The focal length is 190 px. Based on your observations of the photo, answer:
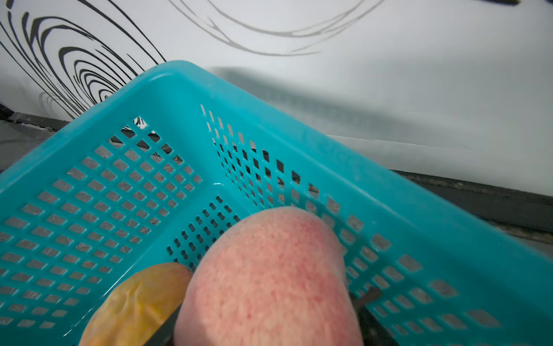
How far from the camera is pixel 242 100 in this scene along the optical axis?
0.104m

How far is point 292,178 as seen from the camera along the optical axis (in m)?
0.104

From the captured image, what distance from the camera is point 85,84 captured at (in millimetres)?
287

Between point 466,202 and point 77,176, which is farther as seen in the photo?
point 466,202

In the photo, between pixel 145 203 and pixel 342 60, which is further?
pixel 145 203

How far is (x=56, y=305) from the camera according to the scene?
15.5 cm

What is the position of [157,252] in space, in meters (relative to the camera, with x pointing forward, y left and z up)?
(0.183, 0.108, -0.071)

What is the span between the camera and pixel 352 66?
0.150 meters

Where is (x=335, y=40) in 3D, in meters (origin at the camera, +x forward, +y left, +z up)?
(0.141, -0.048, 0.090)

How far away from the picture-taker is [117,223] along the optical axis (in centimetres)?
16.3

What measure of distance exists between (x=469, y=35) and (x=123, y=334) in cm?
24.6

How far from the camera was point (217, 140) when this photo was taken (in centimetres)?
15.0

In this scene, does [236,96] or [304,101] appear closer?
[236,96]

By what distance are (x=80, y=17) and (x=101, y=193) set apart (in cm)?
18.8

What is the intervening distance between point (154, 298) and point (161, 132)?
110 millimetres

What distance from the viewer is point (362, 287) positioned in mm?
109

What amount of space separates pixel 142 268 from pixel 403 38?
269 mm

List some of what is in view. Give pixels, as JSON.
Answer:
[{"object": "pink peach", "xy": [269, 270]}]
